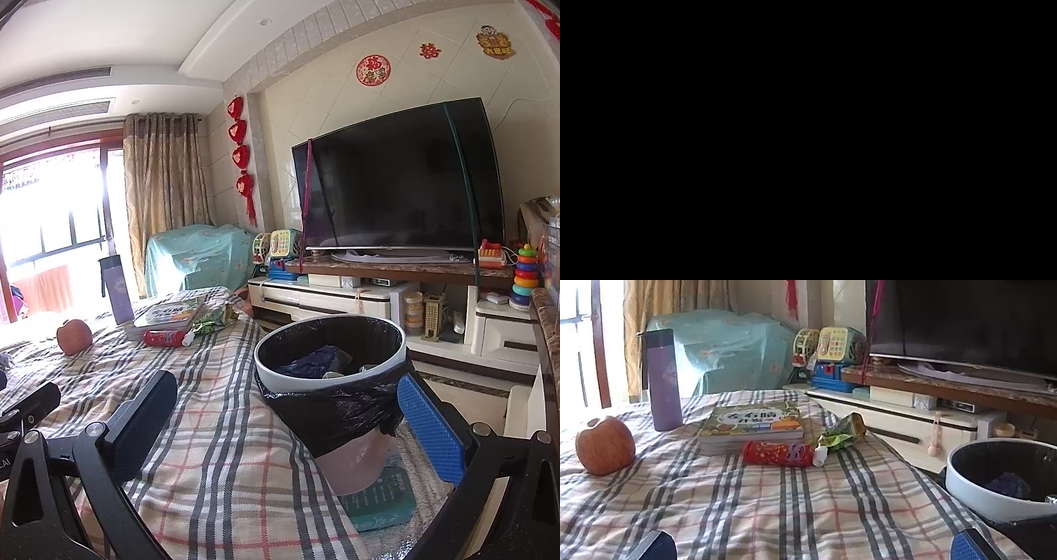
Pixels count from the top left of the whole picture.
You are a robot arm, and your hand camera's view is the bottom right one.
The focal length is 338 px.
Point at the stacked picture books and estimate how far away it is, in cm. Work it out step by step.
Pixel: (753, 427)
Opposite edges: (699, 434), (800, 418)
Apparent span = √((800 − 699)² + (434 − 418)²) = 102 px
Physical span ≈ 17.0 cm
Distance = focal length × physical span / apparent span = 338 × 17.0 / 102 = 56.3 cm
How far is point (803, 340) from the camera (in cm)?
192.8
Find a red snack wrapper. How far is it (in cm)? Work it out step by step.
Pixel: (778, 454)
Opposite edges: (742, 452), (813, 456)
Apparent span = √((813 − 742)² + (456 − 452)²) = 71 px
Physical span ≈ 9.7 cm
Distance = focal length × physical span / apparent span = 338 × 9.7 / 71 = 46.2 cm
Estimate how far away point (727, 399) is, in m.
0.765
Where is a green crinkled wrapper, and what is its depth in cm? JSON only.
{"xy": [843, 438], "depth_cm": 46.1}
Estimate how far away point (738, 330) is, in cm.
204.1
